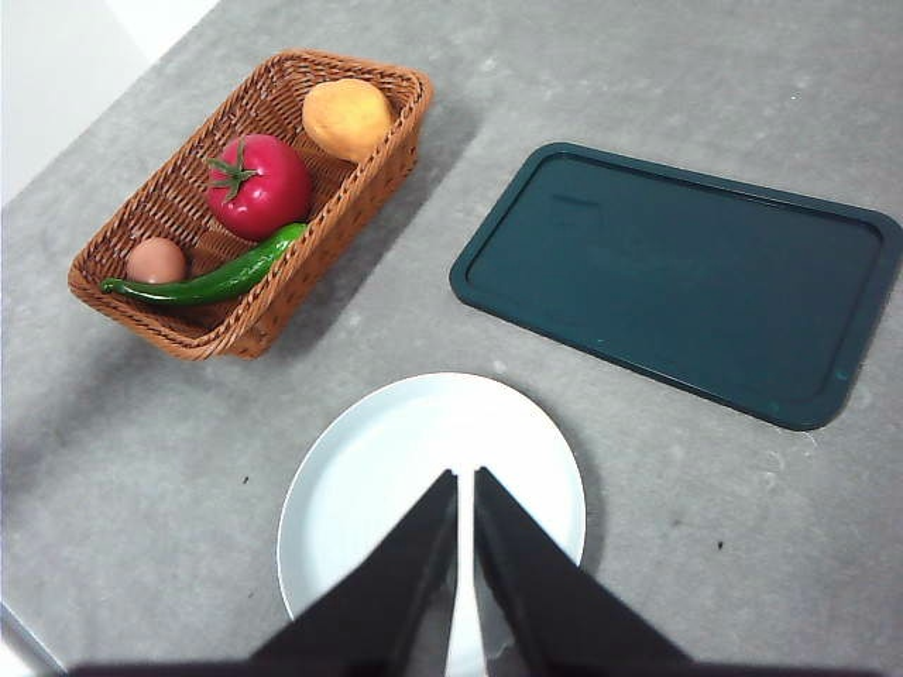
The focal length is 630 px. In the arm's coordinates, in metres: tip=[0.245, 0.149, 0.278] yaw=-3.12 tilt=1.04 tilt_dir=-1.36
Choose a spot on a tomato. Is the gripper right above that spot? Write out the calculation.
Tomato: pixel (261, 188)
Where the gripper would land: below the image
Gap right in the image ≈ -0.213 m
Gap up in the image ≈ 0.334 m
Image right, in the arm's axes = (cos(yaw), sin(yaw)) = (cos(-3.12), sin(-3.12)) = (-1.000, -0.022)
Image up, in the arm's axes = (-sin(yaw), cos(yaw)) = (0.022, -1.000)
Move = gap right · image right + gap up · image up = -0.213 · (-1.000, -0.022) + 0.334 · (0.022, -1.000) = (0.220, -0.329) m
Target = tip + move = (0.245, 0.149) + (0.220, -0.329) = (0.465, -0.180) m
Distance to move = √(0.220² + (-0.329)²) = 0.396 m
Lined up (within 0.02 m)? 0.396 ≥ 0.02, so no
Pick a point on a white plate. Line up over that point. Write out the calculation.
White plate: pixel (383, 481)
Where the gripper would land: below the image
Gap right in the image ≈ -0.126 m
Gap up in the image ≈ 0.116 m
Image right, in the arm's axes = (cos(yaw), sin(yaw)) = (cos(-3.12), sin(-3.12)) = (-1.000, -0.022)
Image up, in the arm's axes = (-sin(yaw), cos(yaw)) = (0.022, -1.000)
Move = gap right · image right + gap up · image up = -0.126 · (-1.000, -0.022) + 0.116 · (0.022, -1.000) = (0.129, -0.113) m
Target = tip + move = (0.245, 0.149) + (0.129, -0.113) = (0.374, 0.036) m
Distance to move = √(0.129² + (-0.113)²) = 0.171 m
Lined up before moving (within 0.02 m)? 0.171 ≥ 0.02, so no
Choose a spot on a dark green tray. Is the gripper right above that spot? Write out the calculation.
Dark green tray: pixel (685, 282)
Where the gripper would land: below the image
Gap right in the image ≈ 0.079 m
Gap up in the image ≈ 0.233 m
Image right, in the arm's axes = (cos(yaw), sin(yaw)) = (cos(-3.12), sin(-3.12)) = (-1.000, -0.022)
Image up, in the arm's axes = (-sin(yaw), cos(yaw)) = (0.022, -1.000)
Move = gap right · image right + gap up · image up = 0.079 · (-1.000, -0.022) + 0.233 · (0.022, -1.000) = (-0.074, -0.235) m
Target = tip + move = (0.245, 0.149) + (-0.074, -0.235) = (0.171, -0.086) m
Distance to move = √((-0.074)² + (-0.235)²) = 0.246 m
Lined up (within 0.02 m)? 0.246 ≥ 0.02, so no
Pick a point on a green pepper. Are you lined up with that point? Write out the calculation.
Green pepper: pixel (213, 279)
Where the gripper would land: below the image
Gap right in the image ≈ -0.259 m
Gap up in the image ≈ 0.276 m
Image right, in the arm's axes = (cos(yaw), sin(yaw)) = (cos(-3.12), sin(-3.12)) = (-1.000, -0.022)
Image up, in the arm's axes = (-sin(yaw), cos(yaw)) = (0.022, -1.000)
Move = gap right · image right + gap up · image up = -0.259 · (-1.000, -0.022) + 0.276 · (0.022, -1.000) = (0.265, -0.270) m
Target = tip + move = (0.245, 0.149) + (0.265, -0.270) = (0.510, -0.121) m
Distance to move = √(0.265² + (-0.270)²) = 0.378 m
Lined up (within 0.02 m)? 0.378 ≥ 0.02, so no
